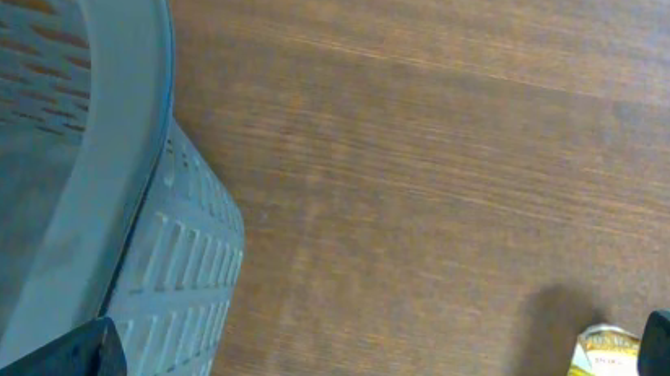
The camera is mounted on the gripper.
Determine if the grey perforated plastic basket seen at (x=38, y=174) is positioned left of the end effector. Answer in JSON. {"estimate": true}
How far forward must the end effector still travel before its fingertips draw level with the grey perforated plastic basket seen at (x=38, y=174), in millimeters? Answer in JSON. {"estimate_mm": 267}
